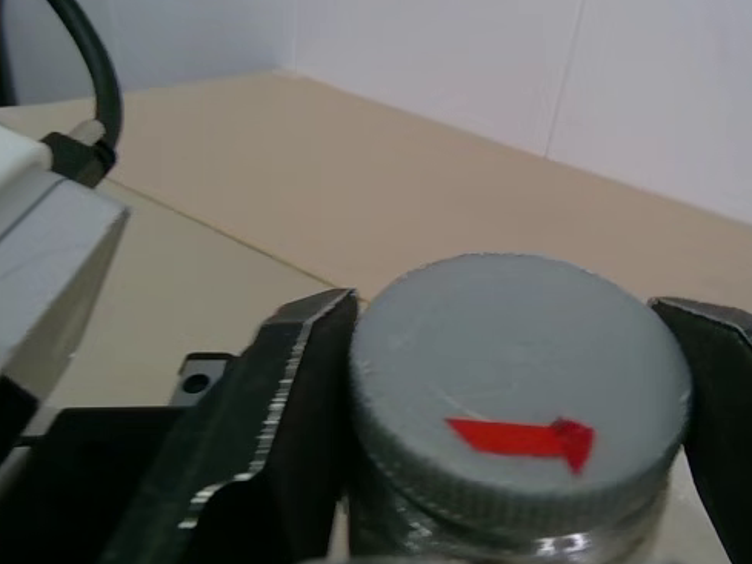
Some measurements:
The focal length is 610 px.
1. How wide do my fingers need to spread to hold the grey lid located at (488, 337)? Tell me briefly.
Edge to edge, the grey lid located at (488, 337) spans 0.042 metres.
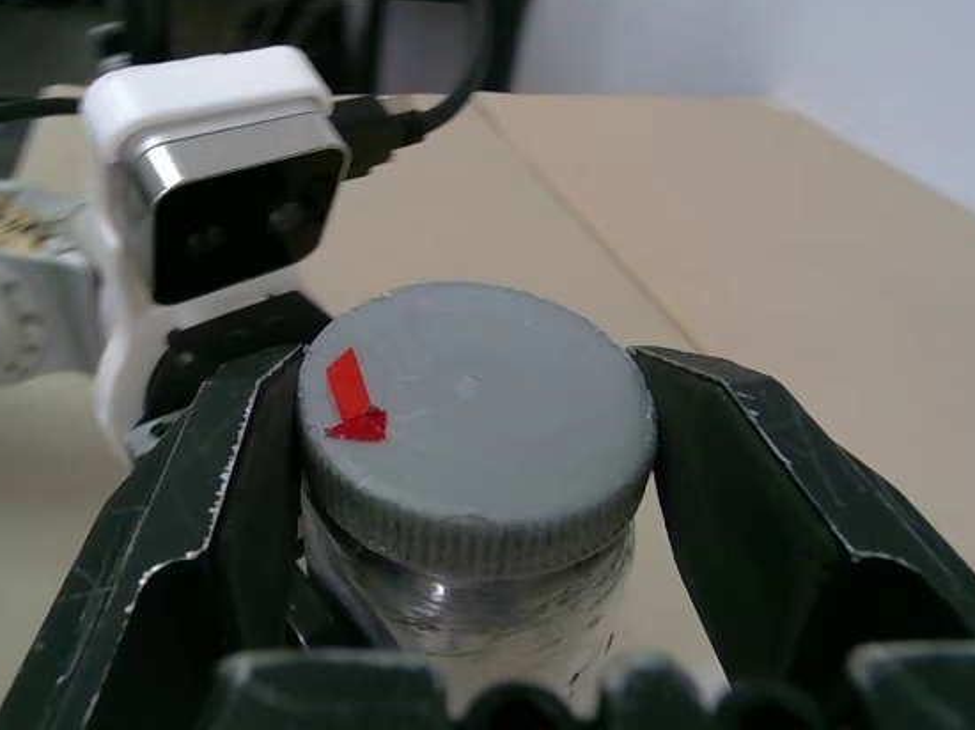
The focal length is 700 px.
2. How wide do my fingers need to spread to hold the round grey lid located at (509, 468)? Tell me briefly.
Edge to edge, the round grey lid located at (509, 468) spans 0.043 metres.
